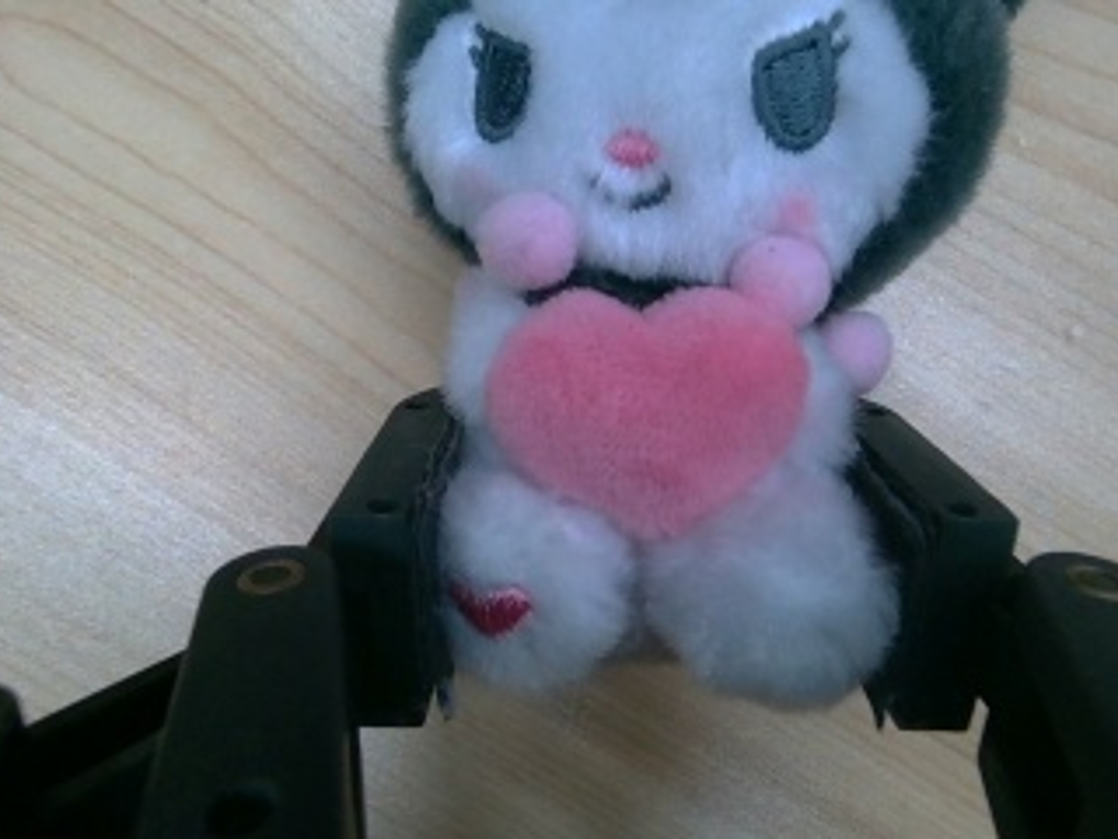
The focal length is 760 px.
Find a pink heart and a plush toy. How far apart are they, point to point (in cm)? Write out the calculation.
Pink heart: at (644, 400), depth: about 6.6 cm
Plush toy: at (693, 162), depth: about 6.8 cm
Difference across the image: about 2.2 cm
Depth difference = 6.8 - 6.6 = 0.2 cm
Distance = sqrt(difference across the image^2 + depth difference^2) = sqrt(2.2^2 + 0.2^2) = 2.2 cm
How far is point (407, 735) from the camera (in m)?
0.12
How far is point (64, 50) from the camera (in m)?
0.12
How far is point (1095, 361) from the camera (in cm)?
12.9
